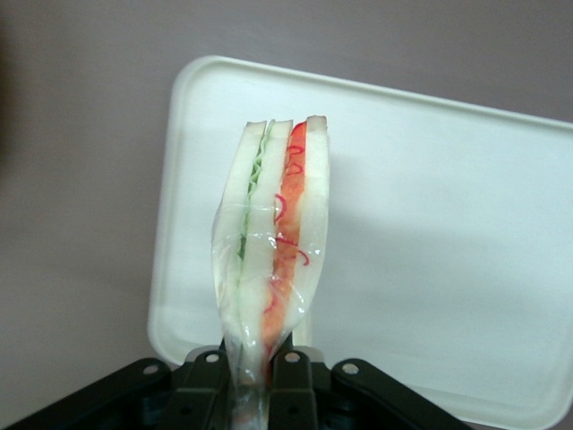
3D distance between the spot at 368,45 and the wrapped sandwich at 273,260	20.8 centimeters
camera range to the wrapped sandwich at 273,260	13.1 centimeters
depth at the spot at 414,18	25.7 centimeters
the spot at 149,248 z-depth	30.7 centimeters
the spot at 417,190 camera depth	28.2 centimeters
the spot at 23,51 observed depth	27.7 centimeters
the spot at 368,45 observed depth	26.2 centimeters
